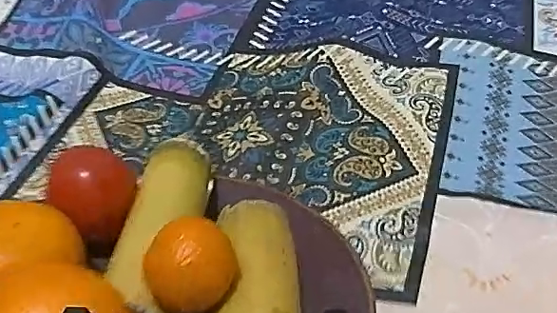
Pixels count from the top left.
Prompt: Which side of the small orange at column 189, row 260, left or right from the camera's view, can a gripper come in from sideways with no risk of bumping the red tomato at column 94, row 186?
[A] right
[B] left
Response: [A] right

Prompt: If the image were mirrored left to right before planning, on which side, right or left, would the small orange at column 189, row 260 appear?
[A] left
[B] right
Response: [B] right

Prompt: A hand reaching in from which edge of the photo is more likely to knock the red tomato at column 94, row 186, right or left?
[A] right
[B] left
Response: [B] left

